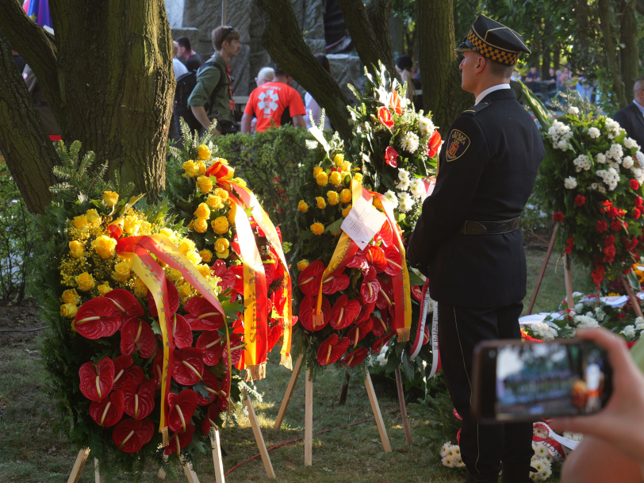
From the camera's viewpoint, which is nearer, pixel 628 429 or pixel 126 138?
pixel 628 429

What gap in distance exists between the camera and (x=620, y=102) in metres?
9.93

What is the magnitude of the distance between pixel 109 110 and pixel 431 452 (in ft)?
8.61

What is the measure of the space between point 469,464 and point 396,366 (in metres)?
1.31

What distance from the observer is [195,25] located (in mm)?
15078

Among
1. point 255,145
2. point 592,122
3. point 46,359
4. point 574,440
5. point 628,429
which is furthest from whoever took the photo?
point 255,145

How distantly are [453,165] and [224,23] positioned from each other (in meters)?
10.1

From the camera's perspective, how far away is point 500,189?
3.57 m

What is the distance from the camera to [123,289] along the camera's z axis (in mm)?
2990

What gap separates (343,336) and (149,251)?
5.95 feet

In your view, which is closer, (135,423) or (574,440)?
(135,423)

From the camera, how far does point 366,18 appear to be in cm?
674

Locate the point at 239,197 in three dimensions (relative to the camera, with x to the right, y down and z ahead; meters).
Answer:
(-0.40, -0.21, 3.82)

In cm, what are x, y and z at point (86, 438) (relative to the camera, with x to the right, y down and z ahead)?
(-91, 76, 302)

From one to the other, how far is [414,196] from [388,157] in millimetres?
293

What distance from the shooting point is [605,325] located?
6014 millimetres

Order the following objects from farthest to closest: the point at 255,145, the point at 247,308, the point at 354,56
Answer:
the point at 354,56 → the point at 255,145 → the point at 247,308

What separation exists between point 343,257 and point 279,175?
140 inches

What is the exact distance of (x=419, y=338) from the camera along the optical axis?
4.78 m

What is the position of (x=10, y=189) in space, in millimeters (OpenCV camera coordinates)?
(-2629, -442, 6565)

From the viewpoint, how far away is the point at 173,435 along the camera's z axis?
10.2 feet

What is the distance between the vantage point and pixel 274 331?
4066 mm

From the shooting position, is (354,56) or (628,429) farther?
(354,56)
